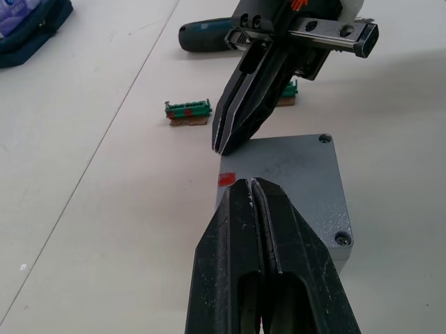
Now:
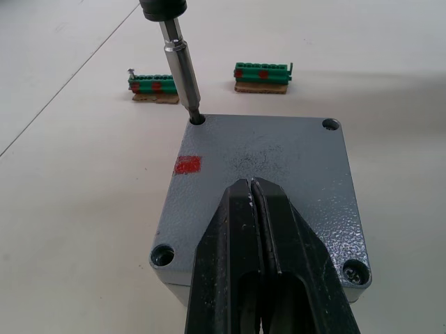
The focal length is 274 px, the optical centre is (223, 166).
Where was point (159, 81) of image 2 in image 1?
[189, 108]
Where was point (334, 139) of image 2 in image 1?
[328, 150]
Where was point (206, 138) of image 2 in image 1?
[233, 158]
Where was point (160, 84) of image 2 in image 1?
[191, 110]
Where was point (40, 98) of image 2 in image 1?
[97, 131]
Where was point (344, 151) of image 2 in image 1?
[334, 157]
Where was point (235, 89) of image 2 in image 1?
hidden
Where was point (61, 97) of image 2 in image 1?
[114, 129]
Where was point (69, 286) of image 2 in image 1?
[148, 270]
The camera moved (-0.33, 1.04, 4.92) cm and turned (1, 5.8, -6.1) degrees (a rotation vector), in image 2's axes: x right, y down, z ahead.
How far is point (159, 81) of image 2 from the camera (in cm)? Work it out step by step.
Match in image 1: (189, 108)
Lens distortion: small
With the camera's turn undone = (189, 108) rotated by (-1, -5.8, 6.1) degrees = (167, 107)
Parallax in y = 107 − 81 = 26 px
Pixels from centre = 107 − 166 = -59 px
Depth = (focal length × move down − pixels from centre × move ahead) / parallax = (274 × 1.04 − (-59) × 4.92) / 26 = (284.96 − (-290.28)) / 26 = 575.24 / 26 = 22.1 cm
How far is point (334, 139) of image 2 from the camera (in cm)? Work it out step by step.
Match in image 1: (328, 150)
Lens distortion: small
With the camera's turn undone = (328, 150) rotated by (-1, -5.8, 6.1) degrees = (298, 165)
Parallax in x = 298 − 334 = -36 px
Pixels from centre = 298 − 223 = 75 px
Depth = (focal length × move right − pixels from centre × move ahead) / parallax = (274 × (-0.33) − 75 × 4.92) / (-36) = (-90.42 − 369) / (-36) = -459.42 / (-36) = 12.8 cm
